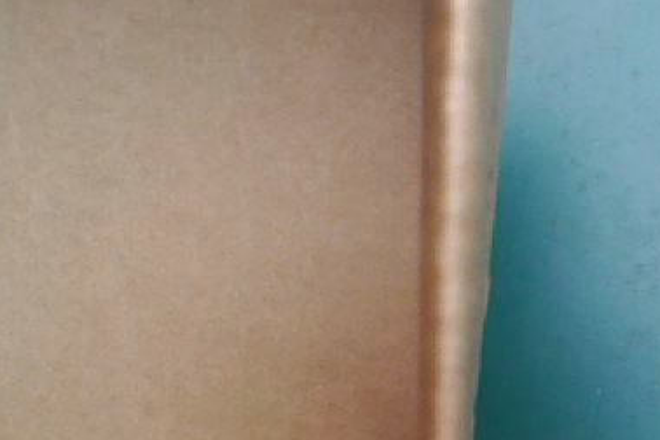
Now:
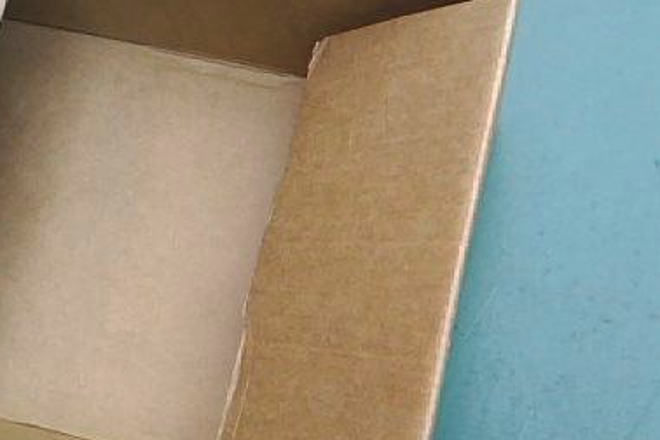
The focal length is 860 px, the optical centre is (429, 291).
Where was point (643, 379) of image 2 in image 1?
out of view
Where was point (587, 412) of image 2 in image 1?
out of view
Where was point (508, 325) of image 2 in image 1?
[544, 276]
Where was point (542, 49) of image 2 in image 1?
out of view
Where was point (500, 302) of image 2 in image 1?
[526, 247]
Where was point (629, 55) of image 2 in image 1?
out of view
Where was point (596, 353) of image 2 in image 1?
out of view
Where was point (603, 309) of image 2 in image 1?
out of view
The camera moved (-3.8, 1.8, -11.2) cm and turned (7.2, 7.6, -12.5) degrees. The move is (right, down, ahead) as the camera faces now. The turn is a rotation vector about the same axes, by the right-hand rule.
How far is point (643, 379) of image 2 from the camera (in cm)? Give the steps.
In image 1: out of view, so can't triangulate
Depth by eye ≈ 37.1 cm
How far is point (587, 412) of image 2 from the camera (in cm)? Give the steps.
In image 1: out of view, so can't triangulate
Depth by eye ≈ 36.9 cm
